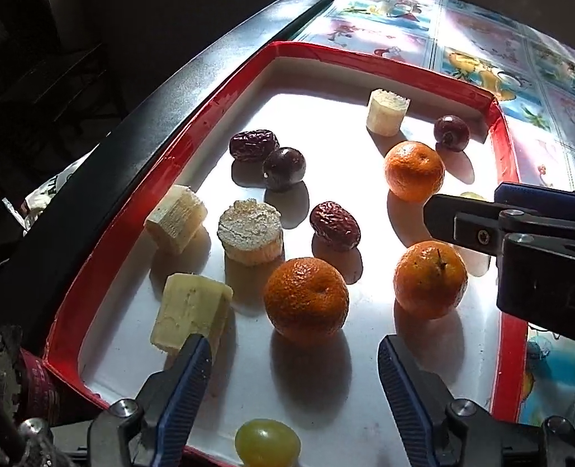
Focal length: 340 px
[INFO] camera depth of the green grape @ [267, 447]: 113 millimeters.
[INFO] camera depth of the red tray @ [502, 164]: 200 millimeters.
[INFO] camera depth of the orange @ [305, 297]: 133 millimeters.
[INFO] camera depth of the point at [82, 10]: 1237 millimeters.
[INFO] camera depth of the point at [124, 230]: 171 millimeters.
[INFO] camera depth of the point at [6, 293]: 170 millimeters.
